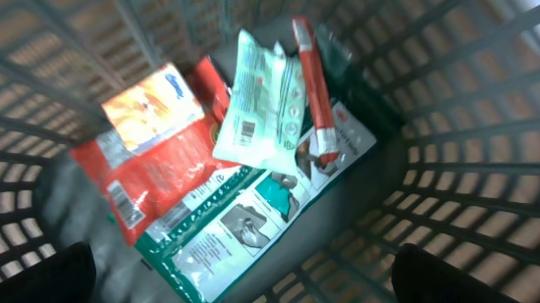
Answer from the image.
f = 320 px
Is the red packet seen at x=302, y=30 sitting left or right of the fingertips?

Right

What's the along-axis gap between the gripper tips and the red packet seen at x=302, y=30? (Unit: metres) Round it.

Roughly 0.28 m

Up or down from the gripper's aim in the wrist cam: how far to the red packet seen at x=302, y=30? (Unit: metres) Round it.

Up: 0.04 m

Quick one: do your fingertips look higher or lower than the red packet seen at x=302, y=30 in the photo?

Lower

